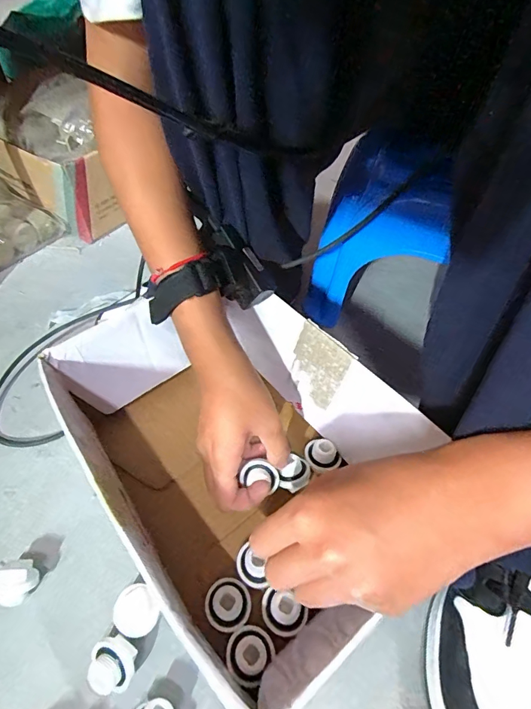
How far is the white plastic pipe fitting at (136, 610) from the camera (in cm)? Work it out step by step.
Edges: (137, 582), (137, 638)
Actual size ≈ 4.2 cm
Size in the image = 638 − 582 = 56 px
Focal length ≈ 400 px
Depth = focal length × actual size ÷ size in the image = 400 × 4.2 ÷ 56 = 30.0 cm
